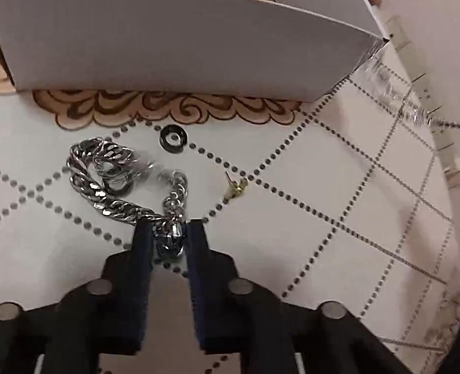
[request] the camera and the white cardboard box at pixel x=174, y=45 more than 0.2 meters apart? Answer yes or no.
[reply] No.
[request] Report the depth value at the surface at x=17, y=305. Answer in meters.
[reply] 0.063 meters.
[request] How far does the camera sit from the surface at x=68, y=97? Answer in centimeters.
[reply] 12.8 centimeters.
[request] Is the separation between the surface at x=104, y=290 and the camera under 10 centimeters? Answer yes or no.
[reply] Yes.
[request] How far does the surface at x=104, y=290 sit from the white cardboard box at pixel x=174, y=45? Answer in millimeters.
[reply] 95 millimeters.
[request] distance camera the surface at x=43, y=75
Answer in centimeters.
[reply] 11.1 centimeters.
